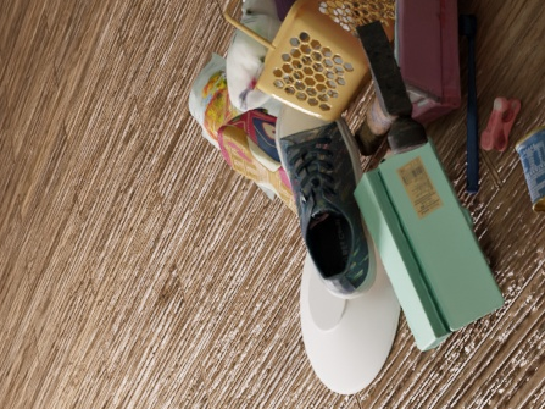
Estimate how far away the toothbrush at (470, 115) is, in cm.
114.4
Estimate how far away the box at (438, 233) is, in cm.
112.5
